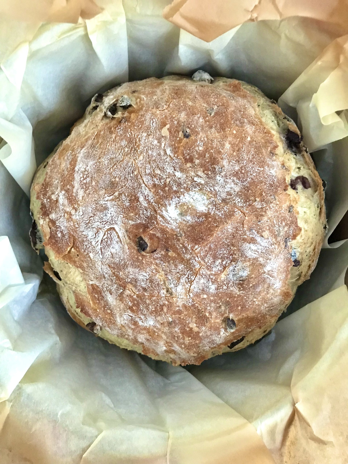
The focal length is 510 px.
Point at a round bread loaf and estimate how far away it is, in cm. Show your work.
Position in the image: (179, 215)
Opposite edges: (63, 298), (300, 134)
Apparent size = sqrt((300 - 63)^2 + (298 - 134)^2) = 288 px
True size ≈ 20.5 cm
Distance = focal length * true size / apparent size = 510 * 20.5 / 288 = 36.3 cm
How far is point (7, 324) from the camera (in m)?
0.357
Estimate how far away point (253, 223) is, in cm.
35.7
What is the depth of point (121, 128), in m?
0.363
